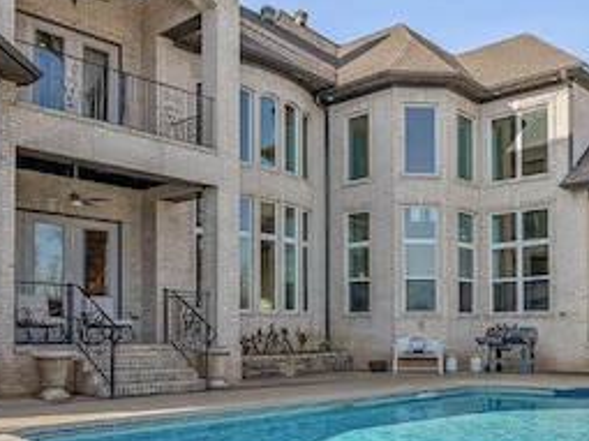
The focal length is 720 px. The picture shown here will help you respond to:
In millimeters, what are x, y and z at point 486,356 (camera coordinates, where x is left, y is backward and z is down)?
(-4337, -15731, 3078)

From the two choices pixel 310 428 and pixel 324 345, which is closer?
pixel 310 428

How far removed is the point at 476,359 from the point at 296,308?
13.9ft

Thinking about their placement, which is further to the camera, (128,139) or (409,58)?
(409,58)

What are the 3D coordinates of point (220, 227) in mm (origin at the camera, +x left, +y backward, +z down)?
(1297, -13731, 144)

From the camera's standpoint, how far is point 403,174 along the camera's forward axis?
16.4 meters

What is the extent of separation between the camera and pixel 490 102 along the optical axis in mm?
17080

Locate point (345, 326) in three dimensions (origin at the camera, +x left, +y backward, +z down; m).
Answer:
(-1.23, -16.87, 2.50)

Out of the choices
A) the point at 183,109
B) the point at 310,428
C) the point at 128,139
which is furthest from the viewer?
the point at 183,109

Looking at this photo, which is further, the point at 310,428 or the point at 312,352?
the point at 312,352

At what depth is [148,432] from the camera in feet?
28.2

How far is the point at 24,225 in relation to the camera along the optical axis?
45.8 feet

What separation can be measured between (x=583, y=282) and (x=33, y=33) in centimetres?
1181

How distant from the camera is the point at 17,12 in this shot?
1376 centimetres

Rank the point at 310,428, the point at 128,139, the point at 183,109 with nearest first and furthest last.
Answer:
1. the point at 310,428
2. the point at 128,139
3. the point at 183,109

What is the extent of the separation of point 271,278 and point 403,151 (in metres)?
4.15

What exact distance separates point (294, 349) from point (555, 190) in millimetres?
6866

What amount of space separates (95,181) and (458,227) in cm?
792

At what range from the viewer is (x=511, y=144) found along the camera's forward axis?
16.7m

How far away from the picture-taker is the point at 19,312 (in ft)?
44.2

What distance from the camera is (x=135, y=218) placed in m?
15.0

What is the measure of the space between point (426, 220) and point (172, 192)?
18.7 ft

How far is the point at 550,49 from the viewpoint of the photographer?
1728 centimetres
